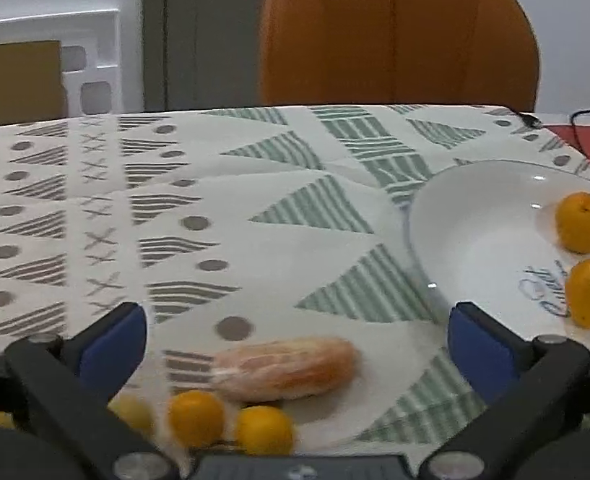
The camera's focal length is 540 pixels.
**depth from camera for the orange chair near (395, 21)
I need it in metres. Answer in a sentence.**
The camera sees the orange chair near (395, 21) at a depth of 0.756 m.

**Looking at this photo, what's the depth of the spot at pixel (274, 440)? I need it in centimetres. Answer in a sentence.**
From the lens, the spot at pixel (274, 440) is about 21.2 cm away.

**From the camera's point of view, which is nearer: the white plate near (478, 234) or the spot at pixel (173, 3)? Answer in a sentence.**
Of the two, the white plate near (478, 234) and the spot at pixel (173, 3), the one nearest the camera is the white plate near (478, 234).

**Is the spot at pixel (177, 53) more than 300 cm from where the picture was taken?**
no

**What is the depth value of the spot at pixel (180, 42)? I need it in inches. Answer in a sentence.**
In camera coordinates, the spot at pixel (180, 42) has a depth of 61.5 in.

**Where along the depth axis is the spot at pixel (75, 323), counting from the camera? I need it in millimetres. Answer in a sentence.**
The range from the camera to the spot at pixel (75, 323) is 258 mm.

